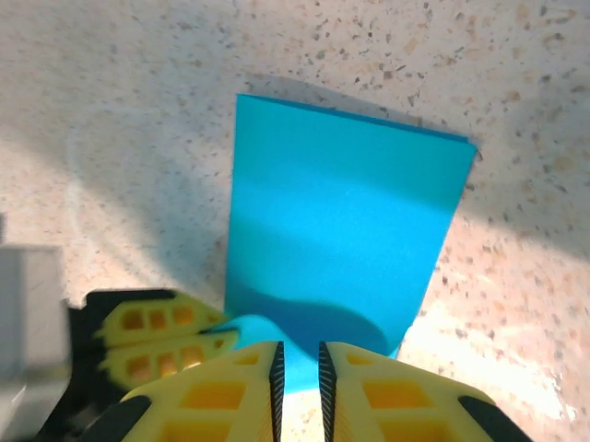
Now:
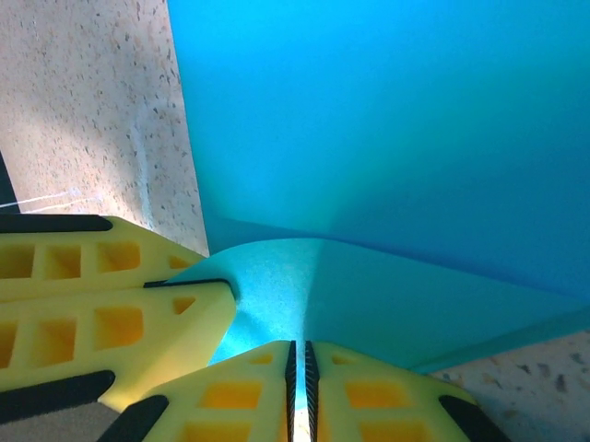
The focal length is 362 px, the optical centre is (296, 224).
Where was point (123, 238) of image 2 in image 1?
[184, 304]
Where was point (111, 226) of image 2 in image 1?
[174, 296]
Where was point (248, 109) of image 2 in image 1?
[261, 249]
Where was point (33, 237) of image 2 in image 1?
[140, 302]
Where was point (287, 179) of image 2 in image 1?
[277, 286]
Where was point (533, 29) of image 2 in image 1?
[372, 275]
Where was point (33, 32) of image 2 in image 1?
[62, 107]
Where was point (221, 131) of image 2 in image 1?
[242, 251]
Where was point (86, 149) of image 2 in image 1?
[101, 205]
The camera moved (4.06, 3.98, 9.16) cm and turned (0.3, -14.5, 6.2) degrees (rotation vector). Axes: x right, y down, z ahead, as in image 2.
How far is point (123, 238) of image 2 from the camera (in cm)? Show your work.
In image 1: (184, 304)
Lens distortion: small
Corrected for the turn = (184, 304) rotated by (-0.3, 14.5, -6.2) degrees = (288, 309)
Shift in x = 288 - 123 = 165 px
Pixels from centre = 288 - 296 = -8 px
Depth = (focal length · move right - pixels from centre · move ahead) / shift = (362 · 4.06 - (-8) · 9.16) / 165 = (1469.72 - (-73.28)) / 165 = 1543 / 165 = 9.4 cm
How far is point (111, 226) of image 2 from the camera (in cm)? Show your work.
In image 1: (174, 296)
Lens distortion: small
Corrected for the turn = (174, 296) rotated by (-0.3, 14.5, -6.2) degrees = (278, 302)
Shift in x = 278 - 111 = 167 px
Pixels from centre = 278 - 296 = -18 px
Depth = (focal length · move right - pixels from centre · move ahead) / shift = (362 · 4.06 - (-18) · 9.16) / 167 = (1469.72 - (-164.88)) / 167 = 1634.6 / 167 = 9.8 cm
